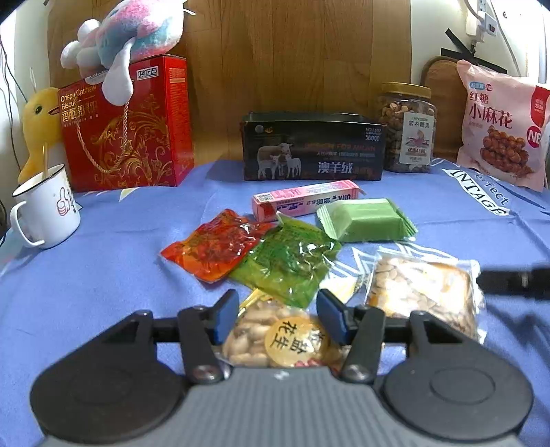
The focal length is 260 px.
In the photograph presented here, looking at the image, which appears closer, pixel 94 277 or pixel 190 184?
pixel 94 277

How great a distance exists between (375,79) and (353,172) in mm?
205

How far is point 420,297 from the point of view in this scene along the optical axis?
15.9 centimetres

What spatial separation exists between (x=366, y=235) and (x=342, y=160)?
0.490ft

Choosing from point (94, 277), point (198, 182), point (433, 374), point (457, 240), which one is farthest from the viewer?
point (198, 182)

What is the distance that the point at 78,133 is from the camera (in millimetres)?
272

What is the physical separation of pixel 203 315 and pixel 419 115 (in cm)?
40.3

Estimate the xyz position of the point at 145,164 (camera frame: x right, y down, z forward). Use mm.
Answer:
(-194, -100, 317)

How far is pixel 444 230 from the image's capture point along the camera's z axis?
232 mm

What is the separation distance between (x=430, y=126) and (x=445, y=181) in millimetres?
93

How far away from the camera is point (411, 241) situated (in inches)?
8.62

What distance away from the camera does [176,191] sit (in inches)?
12.22

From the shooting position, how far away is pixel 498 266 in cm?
17.9

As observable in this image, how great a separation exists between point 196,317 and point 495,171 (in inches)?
21.18

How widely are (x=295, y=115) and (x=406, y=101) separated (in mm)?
181

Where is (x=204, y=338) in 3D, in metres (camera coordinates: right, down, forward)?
(-0.025, 0.033, 0.075)

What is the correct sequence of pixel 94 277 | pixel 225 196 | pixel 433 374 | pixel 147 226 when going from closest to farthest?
pixel 433 374, pixel 94 277, pixel 147 226, pixel 225 196

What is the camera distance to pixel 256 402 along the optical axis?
0.164 ft

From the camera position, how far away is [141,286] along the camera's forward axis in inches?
6.98

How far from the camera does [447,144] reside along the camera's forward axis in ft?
1.375

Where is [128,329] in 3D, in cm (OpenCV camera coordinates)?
(-5.5, 3.4, 7.6)

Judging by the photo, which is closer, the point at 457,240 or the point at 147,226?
the point at 457,240

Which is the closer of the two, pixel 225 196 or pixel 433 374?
pixel 433 374
